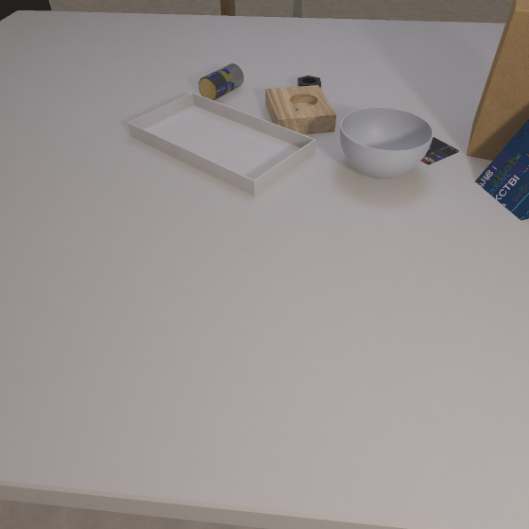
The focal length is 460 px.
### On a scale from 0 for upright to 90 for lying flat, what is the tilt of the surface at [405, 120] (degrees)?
6°.

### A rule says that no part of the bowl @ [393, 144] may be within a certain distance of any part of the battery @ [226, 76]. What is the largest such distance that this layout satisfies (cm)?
20.9 centimetres.

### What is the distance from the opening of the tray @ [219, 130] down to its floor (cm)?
1.7 centimetres.

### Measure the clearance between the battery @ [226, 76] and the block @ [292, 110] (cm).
5.6 centimetres.

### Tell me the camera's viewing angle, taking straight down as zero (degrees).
46°.

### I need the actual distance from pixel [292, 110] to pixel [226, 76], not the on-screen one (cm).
12.7 centimetres.

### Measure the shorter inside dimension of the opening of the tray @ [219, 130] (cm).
10.7 centimetres.

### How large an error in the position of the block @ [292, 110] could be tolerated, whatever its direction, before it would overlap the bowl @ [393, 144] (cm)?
5.0 centimetres.

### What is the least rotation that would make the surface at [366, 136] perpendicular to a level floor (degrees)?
32°.

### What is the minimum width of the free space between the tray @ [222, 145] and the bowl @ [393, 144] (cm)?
3.3 centimetres.

